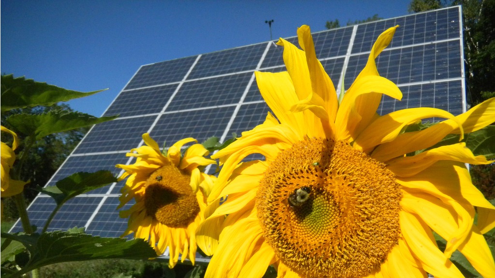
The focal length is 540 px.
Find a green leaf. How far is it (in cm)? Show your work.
Pixel: (52, 122)
Edge pixels: (9, 124), (117, 116)
Span in pixels = sqrt((117 - 9)^2 + (124 - 116)^2) = 108 px
True span ≈ 14.2 cm
Depth = focal length * true span / span in pixels = 540 * 14.2 / 108 = 71.0 cm
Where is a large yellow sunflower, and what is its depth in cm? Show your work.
Pixel: (167, 196)
Edge pixels: (168, 147), (170, 267)
Span in pixels = sqrt((170 - 168)^2 + (267 - 147)^2) = 120 px
True span ≈ 22.5 cm
Depth = focal length * true span / span in pixels = 540 * 22.5 / 120 = 101.2 cm
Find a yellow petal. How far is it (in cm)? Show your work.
Pixel: (394, 126)
Edge pixels: (353, 145), (444, 110)
Span in pixels = sqrt((444 - 353)^2 + (145 - 110)^2) = 97 px
True span ≈ 9.6 cm
Depth = focal length * true span / span in pixels = 540 * 9.6 / 97 = 53.4 cm
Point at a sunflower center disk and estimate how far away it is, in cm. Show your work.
Pixel: (329, 210)
Edge pixels: (268, 169), (390, 248)
Span in pixels = sqrt((390 - 268)^2 + (248 - 169)^2) = 145 px
True span ≈ 15.1 cm
Depth = focal length * true span / span in pixels = 540 * 15.1 / 145 = 56.2 cm
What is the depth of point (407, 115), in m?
0.518
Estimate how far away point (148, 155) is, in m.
0.983
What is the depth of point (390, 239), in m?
0.534
